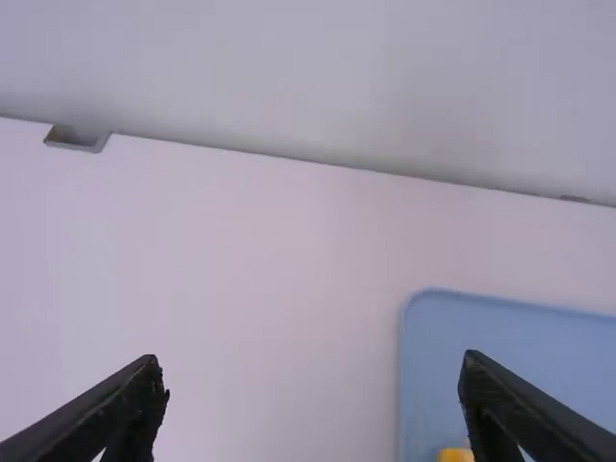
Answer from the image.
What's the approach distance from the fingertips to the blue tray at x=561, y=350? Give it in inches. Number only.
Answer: 7.3
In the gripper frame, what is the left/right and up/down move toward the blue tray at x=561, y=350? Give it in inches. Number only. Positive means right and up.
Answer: [8.8, -6.5]
